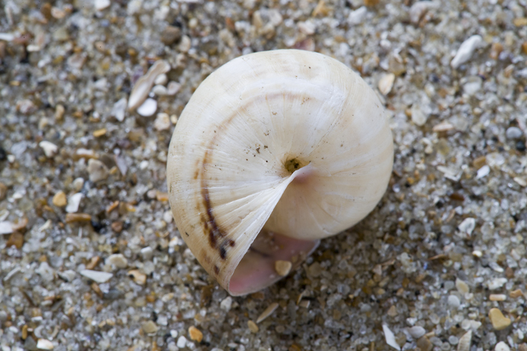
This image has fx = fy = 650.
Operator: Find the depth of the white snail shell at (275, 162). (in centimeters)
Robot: 4.4 centimeters
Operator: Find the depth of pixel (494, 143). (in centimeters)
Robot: 5.3 centimeters
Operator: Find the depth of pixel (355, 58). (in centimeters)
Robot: 5.5 centimeters
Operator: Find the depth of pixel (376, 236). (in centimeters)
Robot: 5.2 centimeters
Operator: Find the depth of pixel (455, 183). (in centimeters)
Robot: 5.3 centimeters
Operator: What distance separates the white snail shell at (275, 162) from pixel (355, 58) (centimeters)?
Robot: 1.6 centimeters
